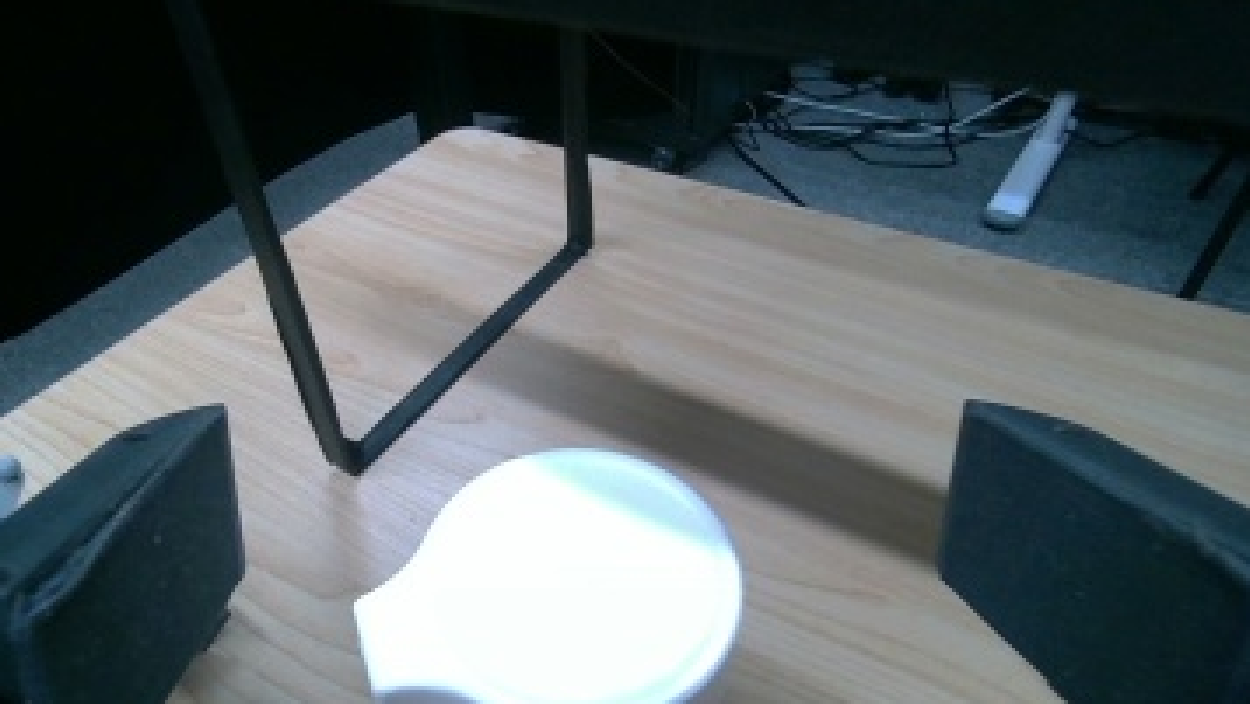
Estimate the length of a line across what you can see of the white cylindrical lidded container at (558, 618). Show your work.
True size ~ 6.4 cm
Edge pixels: (355, 623), (740, 623)
Apparent size = 740 - 355 = 385 px
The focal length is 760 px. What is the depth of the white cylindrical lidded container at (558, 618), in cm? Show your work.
Depth = focal length * true size / apparent size = 760 * 6.4 / 385 = 12.6 cm
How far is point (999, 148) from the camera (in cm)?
167.4
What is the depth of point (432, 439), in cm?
33.5
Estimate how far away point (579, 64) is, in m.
0.363
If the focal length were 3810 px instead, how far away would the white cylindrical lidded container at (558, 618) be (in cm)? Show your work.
Depth = focal length * true size / apparent size = 3810 * 6.4 / 385 = 63.3 cm
